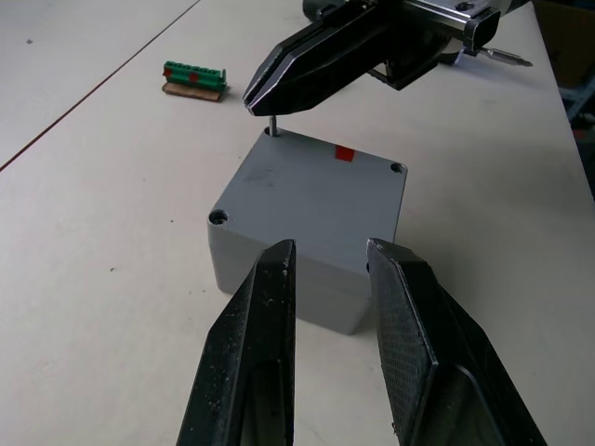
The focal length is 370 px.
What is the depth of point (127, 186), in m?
0.226
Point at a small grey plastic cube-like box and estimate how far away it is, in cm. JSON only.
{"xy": [321, 194], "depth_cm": 16.0}
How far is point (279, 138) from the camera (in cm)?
18.0
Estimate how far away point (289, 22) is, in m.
0.383
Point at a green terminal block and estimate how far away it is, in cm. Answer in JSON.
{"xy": [178, 73], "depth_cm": 28.0}
